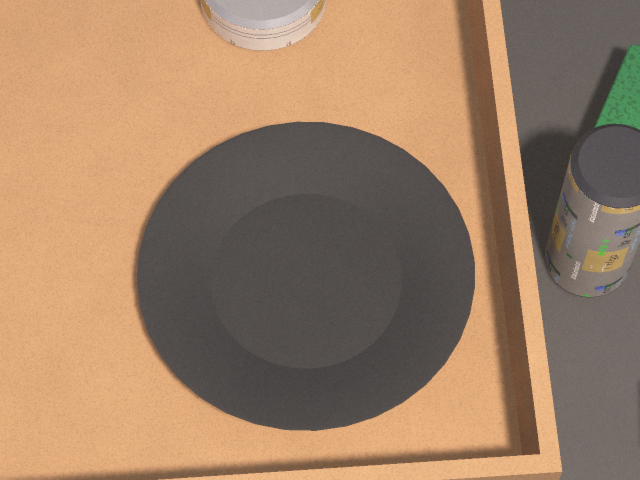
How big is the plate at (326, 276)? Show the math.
Real span ≈ 20.6 cm
Opposite edges: (137, 276), (474, 276)
Span in the image = 474 - 137 = 337 px
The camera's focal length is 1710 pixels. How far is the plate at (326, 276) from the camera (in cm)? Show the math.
Depth = focal length × real span / span in the image = 1710 × 20.6 / 337 = 104.5 cm
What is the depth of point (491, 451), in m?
1.019
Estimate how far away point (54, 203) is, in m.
1.090
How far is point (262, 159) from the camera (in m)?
1.088
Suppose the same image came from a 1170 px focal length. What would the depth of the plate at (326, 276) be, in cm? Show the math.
Depth = focal length × real span / span in the image = 1170 × 20.6 / 337 = 71.5 cm
